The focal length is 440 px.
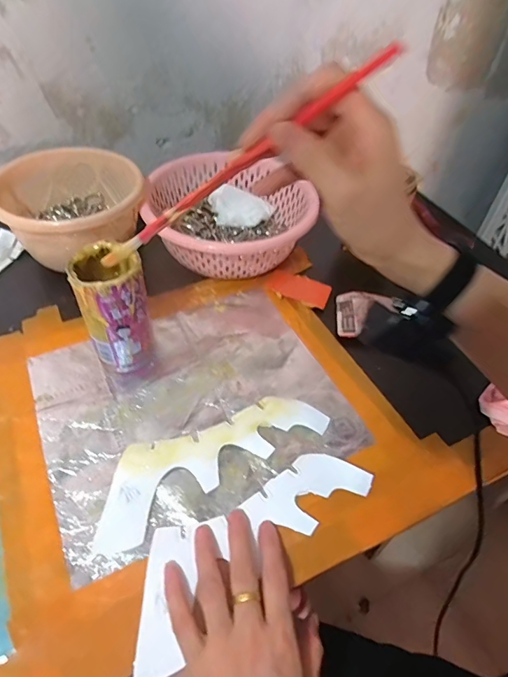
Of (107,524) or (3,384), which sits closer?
(107,524)

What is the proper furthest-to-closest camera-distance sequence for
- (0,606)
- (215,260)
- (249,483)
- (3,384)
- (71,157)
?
(71,157) > (215,260) > (3,384) > (249,483) > (0,606)

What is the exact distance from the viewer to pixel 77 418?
1.372 feet

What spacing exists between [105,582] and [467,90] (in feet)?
2.989

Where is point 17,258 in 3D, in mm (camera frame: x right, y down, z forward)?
(-305, -103, 565)

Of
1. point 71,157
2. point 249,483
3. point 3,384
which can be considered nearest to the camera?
point 249,483

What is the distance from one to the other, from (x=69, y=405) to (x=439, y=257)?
35.4cm

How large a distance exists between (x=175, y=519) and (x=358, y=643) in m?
0.304

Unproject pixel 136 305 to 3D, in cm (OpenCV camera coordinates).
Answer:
(-11.2, -3.2, 41.8)

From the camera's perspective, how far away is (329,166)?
26.9 cm

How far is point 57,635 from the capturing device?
30.6 cm

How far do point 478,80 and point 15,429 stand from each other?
0.894 metres

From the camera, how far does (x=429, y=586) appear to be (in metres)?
0.933

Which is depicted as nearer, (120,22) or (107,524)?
(107,524)

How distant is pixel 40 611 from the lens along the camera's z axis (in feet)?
1.032

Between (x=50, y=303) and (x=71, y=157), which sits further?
(x=71, y=157)

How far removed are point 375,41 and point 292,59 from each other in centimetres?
13.3

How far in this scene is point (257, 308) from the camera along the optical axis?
538mm

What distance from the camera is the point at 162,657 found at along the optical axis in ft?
0.989

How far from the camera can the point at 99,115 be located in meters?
0.591

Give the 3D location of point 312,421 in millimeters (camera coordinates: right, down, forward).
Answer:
(58, 82, 435)

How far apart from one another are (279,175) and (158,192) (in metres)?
0.330

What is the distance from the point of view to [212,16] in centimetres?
57.0
